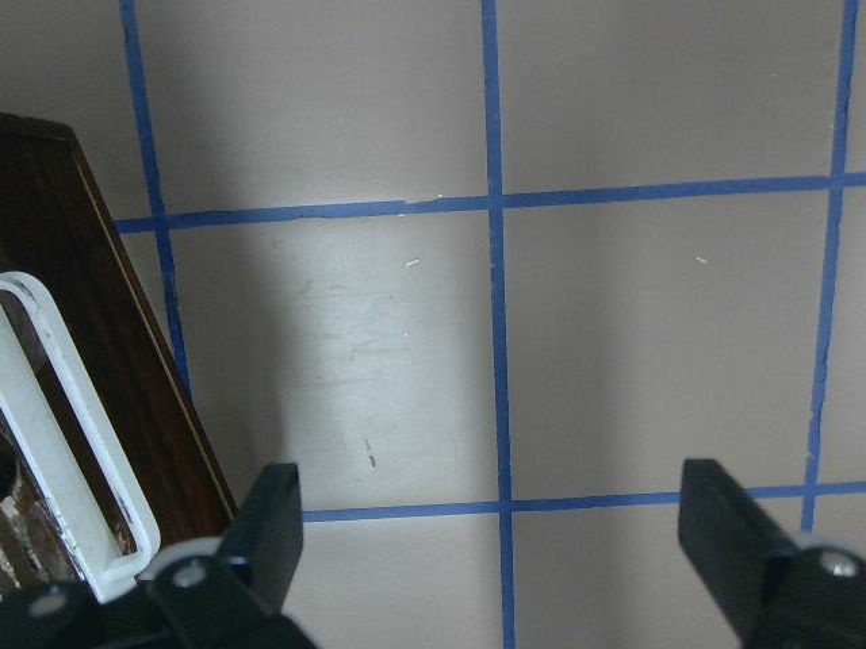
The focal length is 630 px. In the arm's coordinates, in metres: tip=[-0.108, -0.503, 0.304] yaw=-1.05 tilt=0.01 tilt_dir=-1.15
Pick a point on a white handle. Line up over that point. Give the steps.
White handle: pixel (110, 571)
Where the gripper would land: (463, 289)
Offset right in the picture ≈ -0.186 m
Offset up in the picture ≈ -0.117 m
Picture right, in the arm's axes = (cos(yaw), sin(yaw)) = (cos(-1.05), sin(-1.05)) = (0.498, -0.867)
Picture up, in the arm's axes = (-sin(yaw), cos(yaw)) = (0.867, 0.498)
Move = offset right × picture right + offset up × picture up = -0.186 × (0.498, -0.867) + (-0.117) × (0.867, 0.498) = (-0.194, 0.103) m
Goal = tip + move = (-0.108, -0.503) + (-0.194, 0.103) = (-0.302, -0.400) m
Distance to move = √((-0.194)² + 0.103²) = 0.220 m
Lined up already (within 0.02 m)? 0.220 ≥ 0.02, so no
